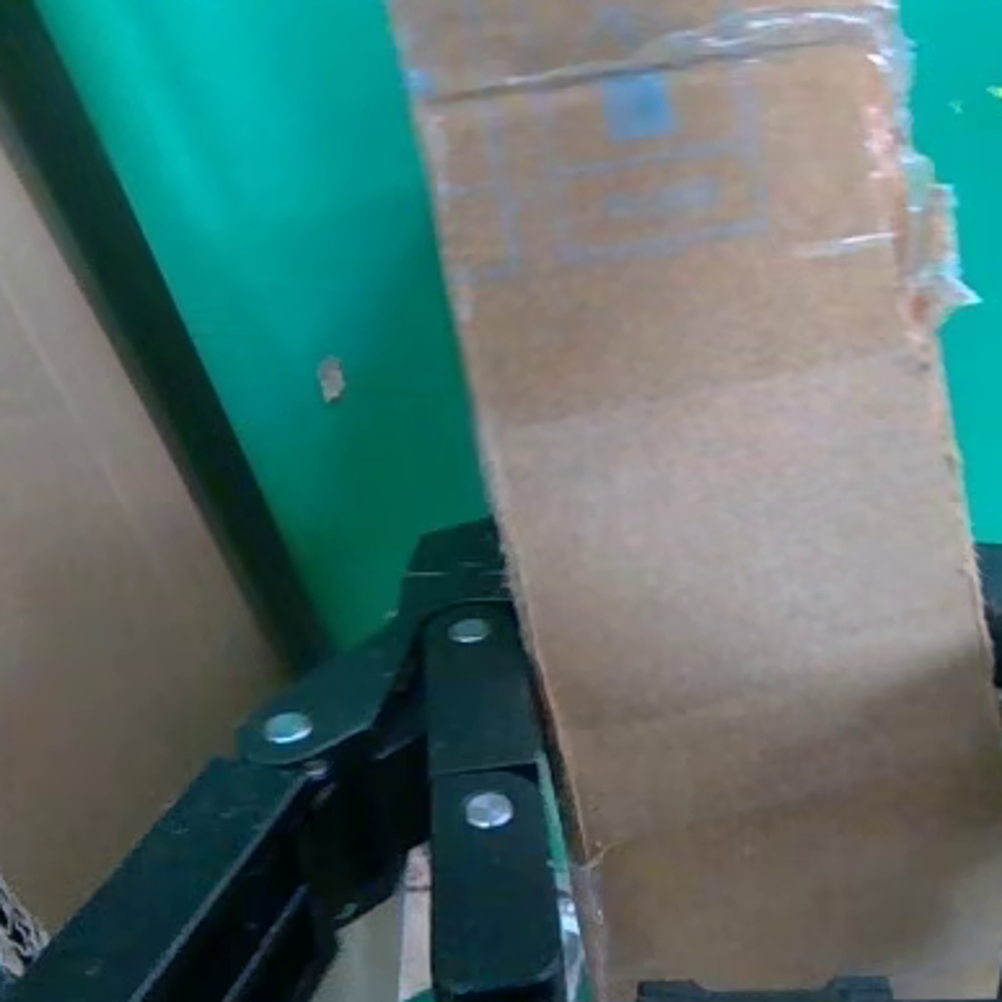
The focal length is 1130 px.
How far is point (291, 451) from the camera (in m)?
0.332
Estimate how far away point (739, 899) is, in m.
0.121
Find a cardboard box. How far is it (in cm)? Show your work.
Pixel: (715, 485)
Endpoints: (481, 454), (941, 364)
Apparent size = sqrt((941 - 481)^2 + (454 - 364)^2) = 469 px
True size ≈ 4.8 cm
Distance = focal length * true size / apparent size = 1130 * 4.8 / 469 = 11.6 cm
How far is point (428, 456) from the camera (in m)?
0.339
